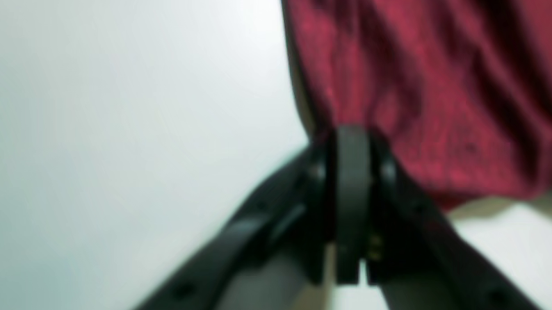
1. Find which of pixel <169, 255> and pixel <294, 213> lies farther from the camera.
Pixel <169, 255>
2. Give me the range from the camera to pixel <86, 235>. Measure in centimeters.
10.6 cm
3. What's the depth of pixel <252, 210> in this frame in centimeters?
8.7 cm
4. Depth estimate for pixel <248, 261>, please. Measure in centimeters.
7.4 cm
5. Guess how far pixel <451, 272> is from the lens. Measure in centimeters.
6.2 cm
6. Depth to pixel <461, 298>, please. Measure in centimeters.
5.7 cm
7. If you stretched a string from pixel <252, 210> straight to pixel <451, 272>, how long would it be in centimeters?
4.4 cm
